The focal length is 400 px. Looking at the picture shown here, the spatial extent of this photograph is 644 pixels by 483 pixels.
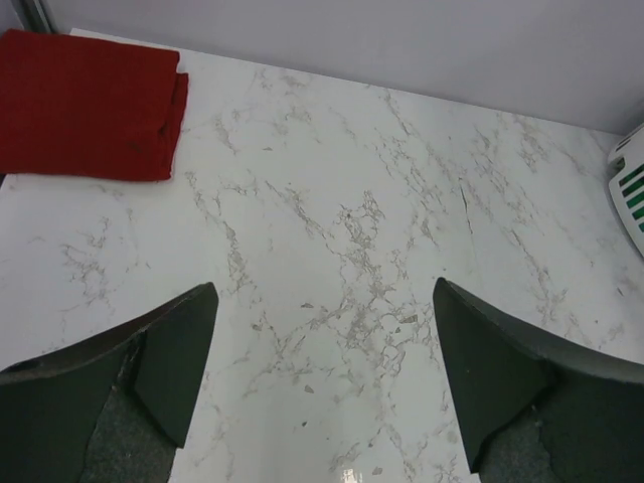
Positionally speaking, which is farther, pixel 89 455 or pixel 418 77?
pixel 418 77

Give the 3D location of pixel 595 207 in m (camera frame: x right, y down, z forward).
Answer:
(0.451, -0.059, 0.657)

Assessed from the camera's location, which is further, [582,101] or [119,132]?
[582,101]

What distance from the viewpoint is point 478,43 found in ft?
1.964

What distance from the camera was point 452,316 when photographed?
0.129m

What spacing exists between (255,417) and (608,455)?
1.225ft

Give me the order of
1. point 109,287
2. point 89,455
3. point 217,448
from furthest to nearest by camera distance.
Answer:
1. point 109,287
2. point 217,448
3. point 89,455

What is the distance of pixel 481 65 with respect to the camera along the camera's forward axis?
634 mm

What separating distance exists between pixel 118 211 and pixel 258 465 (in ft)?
1.024

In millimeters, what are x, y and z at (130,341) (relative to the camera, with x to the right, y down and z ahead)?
(-45, 22, 89)

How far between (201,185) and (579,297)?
0.542m

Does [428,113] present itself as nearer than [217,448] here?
No

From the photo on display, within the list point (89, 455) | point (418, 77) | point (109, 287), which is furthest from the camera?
point (418, 77)

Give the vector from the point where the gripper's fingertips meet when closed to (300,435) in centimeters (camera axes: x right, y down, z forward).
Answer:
(-2.6, 17.3, 24.0)

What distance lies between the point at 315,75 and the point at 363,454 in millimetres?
544

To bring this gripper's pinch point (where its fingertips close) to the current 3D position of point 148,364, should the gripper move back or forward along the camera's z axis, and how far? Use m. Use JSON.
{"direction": "back", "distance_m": 0.056}

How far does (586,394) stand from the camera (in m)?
0.062

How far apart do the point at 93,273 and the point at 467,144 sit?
569 millimetres

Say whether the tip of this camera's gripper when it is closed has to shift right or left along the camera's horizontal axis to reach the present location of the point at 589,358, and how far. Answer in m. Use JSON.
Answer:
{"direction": "right", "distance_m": 0.054}

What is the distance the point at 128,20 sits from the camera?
0.559 metres

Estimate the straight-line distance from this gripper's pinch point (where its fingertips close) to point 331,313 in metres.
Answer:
0.314

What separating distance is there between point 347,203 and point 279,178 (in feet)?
0.320

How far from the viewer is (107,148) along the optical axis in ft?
1.470

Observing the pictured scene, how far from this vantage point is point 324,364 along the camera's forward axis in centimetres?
42.7

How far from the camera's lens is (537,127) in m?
0.721

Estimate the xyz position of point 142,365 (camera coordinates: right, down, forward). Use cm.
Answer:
(-4.3, 2.8, 9.0)

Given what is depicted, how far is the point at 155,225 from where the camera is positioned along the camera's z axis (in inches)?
17.82
